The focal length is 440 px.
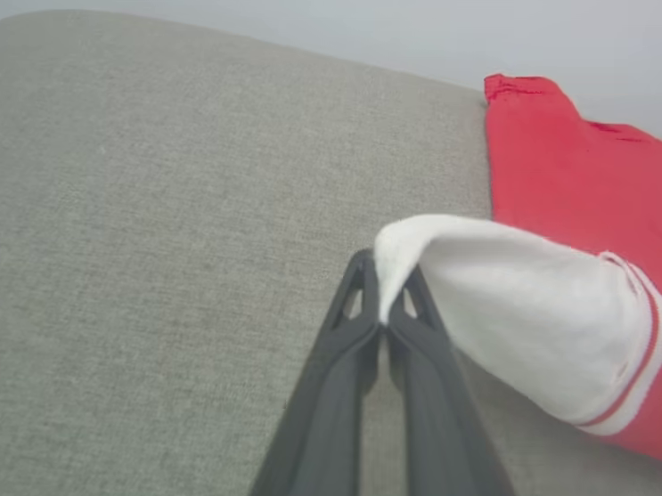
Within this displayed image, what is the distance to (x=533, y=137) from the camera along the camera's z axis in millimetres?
349

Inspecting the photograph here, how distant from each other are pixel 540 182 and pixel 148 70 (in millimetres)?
312

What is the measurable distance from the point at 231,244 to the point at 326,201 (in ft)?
0.200

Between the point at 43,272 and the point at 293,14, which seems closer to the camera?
the point at 43,272

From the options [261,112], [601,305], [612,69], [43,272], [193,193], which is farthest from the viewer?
[612,69]

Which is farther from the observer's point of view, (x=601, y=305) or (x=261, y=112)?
(x=261, y=112)

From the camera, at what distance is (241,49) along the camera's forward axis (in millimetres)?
420

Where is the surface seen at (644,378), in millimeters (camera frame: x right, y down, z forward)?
(104, 44, 132)

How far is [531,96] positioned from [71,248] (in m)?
0.381

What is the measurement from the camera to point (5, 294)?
201 millimetres

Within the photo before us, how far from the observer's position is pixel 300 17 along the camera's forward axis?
1.950ft

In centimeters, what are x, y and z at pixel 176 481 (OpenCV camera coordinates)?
(-5.4, 8.2, 16.4)

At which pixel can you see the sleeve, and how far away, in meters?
(517, 307), 0.114 meters

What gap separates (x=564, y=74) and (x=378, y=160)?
1.517 ft

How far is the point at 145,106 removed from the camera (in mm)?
312

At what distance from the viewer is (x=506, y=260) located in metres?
0.110

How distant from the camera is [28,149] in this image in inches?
10.49

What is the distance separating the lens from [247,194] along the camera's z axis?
257 millimetres
